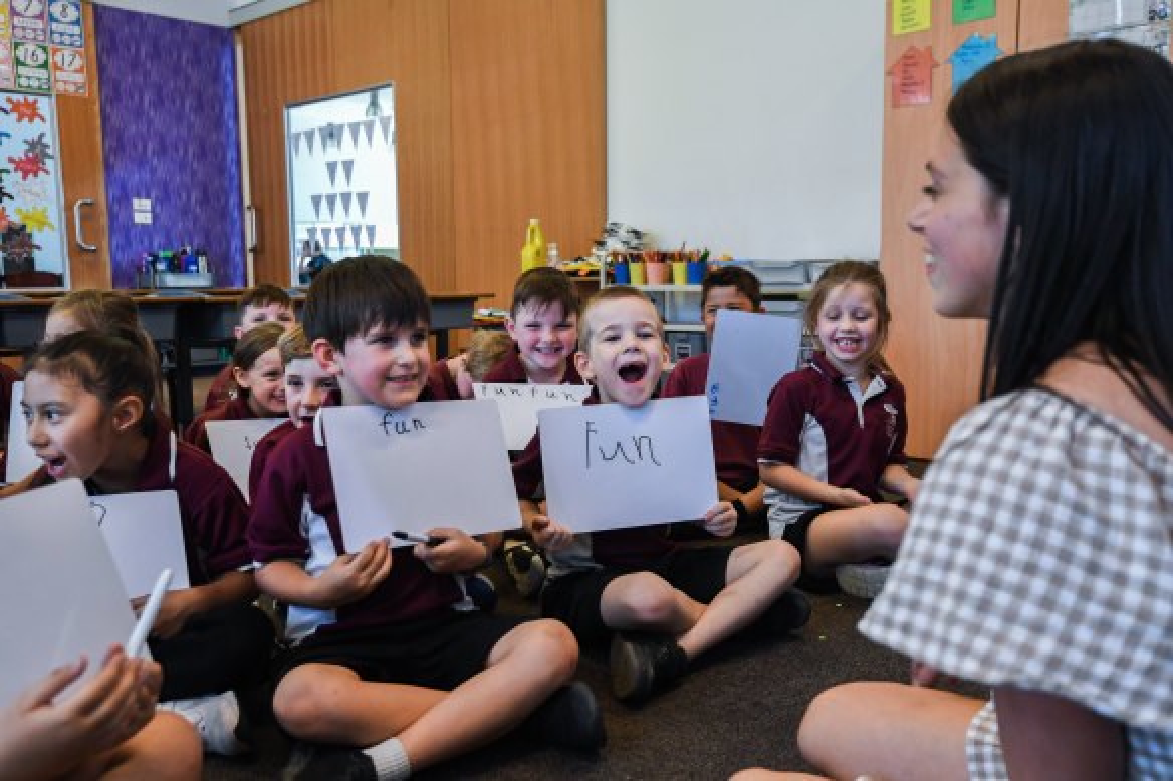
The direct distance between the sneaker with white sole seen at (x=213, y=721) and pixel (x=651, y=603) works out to 0.70 meters.
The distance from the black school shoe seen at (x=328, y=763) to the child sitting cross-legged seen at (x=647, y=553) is 0.77 meters.
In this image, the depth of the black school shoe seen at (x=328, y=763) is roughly 1.68 meters.
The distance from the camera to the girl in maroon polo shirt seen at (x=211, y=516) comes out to 1.94 meters.
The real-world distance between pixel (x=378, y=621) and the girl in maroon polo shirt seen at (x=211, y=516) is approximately 0.32 meters.
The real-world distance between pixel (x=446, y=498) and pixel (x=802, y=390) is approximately 0.88 meters.
